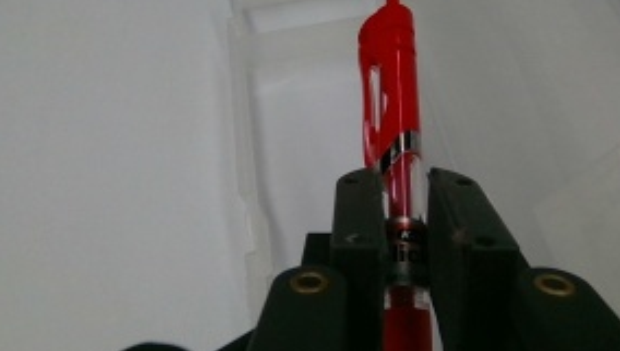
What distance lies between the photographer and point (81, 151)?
205 millimetres

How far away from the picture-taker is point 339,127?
19.5 cm

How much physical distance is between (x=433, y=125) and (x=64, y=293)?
0.492 ft

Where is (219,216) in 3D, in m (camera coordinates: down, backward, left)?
(0.015, -0.181, 0.033)

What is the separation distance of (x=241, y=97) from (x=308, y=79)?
3.0 cm

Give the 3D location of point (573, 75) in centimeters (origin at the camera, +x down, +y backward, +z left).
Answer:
(-4.3, -19.3, -11.3)

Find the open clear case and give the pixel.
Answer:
[503, 129]

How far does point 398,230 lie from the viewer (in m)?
0.091

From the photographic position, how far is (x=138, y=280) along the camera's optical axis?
0.569 ft

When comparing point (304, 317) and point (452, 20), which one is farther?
point (452, 20)

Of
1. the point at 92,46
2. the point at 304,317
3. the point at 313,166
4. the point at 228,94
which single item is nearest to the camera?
the point at 304,317

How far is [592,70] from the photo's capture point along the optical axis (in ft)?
0.633

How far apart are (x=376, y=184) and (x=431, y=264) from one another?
0.019 metres

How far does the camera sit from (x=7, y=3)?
0.854 feet

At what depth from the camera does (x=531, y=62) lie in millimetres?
199

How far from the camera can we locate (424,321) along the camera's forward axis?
0.279ft

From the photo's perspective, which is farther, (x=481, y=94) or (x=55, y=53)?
(x=55, y=53)

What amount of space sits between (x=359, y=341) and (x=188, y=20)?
203mm
